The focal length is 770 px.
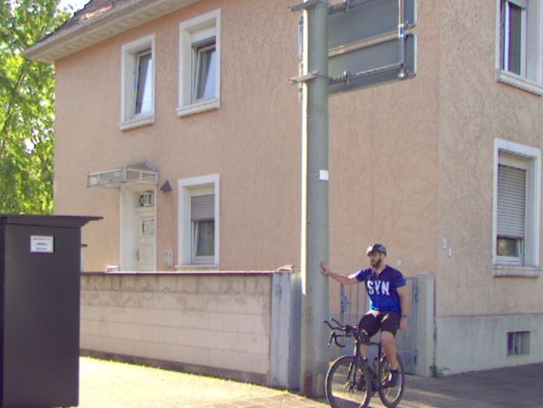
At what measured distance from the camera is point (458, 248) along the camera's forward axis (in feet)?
42.3

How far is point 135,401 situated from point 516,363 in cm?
788

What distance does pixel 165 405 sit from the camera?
826 cm

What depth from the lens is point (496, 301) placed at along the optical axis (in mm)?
13697

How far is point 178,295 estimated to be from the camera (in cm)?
1145

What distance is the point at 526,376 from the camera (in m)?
12.2

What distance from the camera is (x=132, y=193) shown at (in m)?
18.5

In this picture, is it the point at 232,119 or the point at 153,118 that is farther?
the point at 153,118

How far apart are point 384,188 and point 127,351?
4988 mm

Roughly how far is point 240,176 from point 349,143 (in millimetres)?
2735

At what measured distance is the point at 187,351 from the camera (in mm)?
11245

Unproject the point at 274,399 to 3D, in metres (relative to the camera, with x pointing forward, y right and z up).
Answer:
(8.96, 0.03, -2.19)

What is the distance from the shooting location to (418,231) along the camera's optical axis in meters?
12.8

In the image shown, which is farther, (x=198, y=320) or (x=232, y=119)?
(x=232, y=119)

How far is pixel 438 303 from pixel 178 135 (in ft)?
23.5

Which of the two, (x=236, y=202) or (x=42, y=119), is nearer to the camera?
(x=236, y=202)

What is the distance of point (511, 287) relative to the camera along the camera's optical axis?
14063mm

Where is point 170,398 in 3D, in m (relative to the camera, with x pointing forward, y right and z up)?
(8.73, -1.17, -2.15)

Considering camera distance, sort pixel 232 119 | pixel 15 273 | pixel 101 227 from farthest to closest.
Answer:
pixel 101 227 → pixel 232 119 → pixel 15 273

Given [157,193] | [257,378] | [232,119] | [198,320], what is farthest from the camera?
[157,193]

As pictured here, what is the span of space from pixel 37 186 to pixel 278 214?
16.5 metres

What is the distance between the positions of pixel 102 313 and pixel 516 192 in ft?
25.4

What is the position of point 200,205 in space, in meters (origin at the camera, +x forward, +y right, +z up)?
(16.74, -1.55, -0.03)
